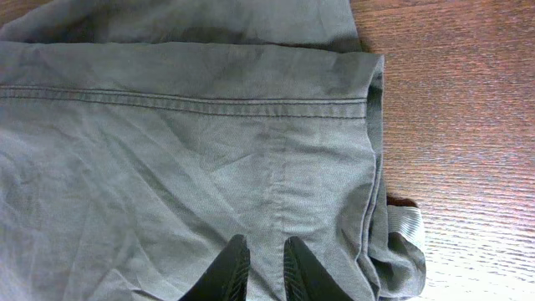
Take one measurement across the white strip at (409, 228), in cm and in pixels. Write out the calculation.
Actual size ≈ 2.0 cm
Opposite edges: (389, 230), (424, 228)
Apparent size = sqrt((424 - 389)^2 + (230 - 228)^2) = 35 px
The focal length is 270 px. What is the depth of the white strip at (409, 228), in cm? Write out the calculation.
Distance = focal length * actual size / apparent size = 270 * 2.0 / 35 = 15.4 cm
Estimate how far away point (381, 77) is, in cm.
15.0
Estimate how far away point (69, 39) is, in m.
0.227
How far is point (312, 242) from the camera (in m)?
0.176
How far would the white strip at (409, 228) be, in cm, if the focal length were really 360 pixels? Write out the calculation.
Distance = focal length * actual size / apparent size = 360 * 2.0 / 35 = 20.6 cm
